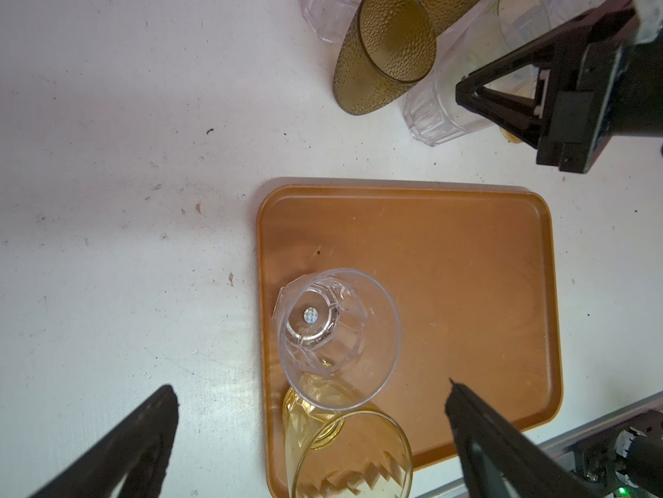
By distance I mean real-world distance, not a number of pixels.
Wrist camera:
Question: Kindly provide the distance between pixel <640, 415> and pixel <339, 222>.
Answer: Approximately 55.2 cm.

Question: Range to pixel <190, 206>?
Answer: Approximately 23.0 cm.

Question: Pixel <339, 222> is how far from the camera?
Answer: Approximately 27.9 cm.

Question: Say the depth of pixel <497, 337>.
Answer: Approximately 35.4 cm.

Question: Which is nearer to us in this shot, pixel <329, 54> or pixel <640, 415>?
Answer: Pixel <329, 54>.

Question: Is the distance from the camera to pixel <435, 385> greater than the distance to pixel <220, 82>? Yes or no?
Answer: Yes.

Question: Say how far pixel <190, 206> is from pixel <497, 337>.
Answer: Approximately 36.8 cm.

